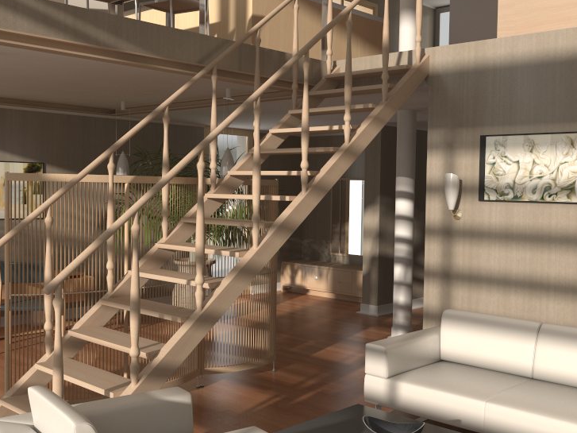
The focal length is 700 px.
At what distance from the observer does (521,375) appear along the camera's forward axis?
4.44 metres

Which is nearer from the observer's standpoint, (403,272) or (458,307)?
(458,307)

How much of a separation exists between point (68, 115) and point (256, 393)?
175 inches

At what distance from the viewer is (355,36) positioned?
26.5 feet

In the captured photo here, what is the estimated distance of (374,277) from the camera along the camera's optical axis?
346 inches

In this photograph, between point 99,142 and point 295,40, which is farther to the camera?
point 99,142

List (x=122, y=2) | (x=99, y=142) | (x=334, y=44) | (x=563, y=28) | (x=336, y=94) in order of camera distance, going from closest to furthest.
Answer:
(x=563, y=28), (x=336, y=94), (x=122, y=2), (x=334, y=44), (x=99, y=142)

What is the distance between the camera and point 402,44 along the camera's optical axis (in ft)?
23.6

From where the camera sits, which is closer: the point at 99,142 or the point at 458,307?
the point at 458,307

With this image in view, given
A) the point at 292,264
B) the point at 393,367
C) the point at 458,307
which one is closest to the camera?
the point at 393,367

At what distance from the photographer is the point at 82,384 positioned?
12.8ft

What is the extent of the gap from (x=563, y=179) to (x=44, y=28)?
3.50 meters

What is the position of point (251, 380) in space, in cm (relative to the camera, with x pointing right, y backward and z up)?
(-30, -579, -134)

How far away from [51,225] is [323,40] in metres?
3.03

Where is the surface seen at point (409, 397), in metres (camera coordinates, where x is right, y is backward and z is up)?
(0.75, -4.33, -1.12)

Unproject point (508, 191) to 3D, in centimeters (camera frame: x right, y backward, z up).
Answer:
(159, -501, 18)

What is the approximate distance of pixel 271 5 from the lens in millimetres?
7105

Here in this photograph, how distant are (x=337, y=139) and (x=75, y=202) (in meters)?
4.01

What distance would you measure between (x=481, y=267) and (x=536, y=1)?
6.53ft

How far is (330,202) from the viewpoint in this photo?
10.7 m

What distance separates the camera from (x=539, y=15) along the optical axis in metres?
5.04

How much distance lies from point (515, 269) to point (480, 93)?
1330mm

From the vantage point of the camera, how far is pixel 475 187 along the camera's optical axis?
522 centimetres
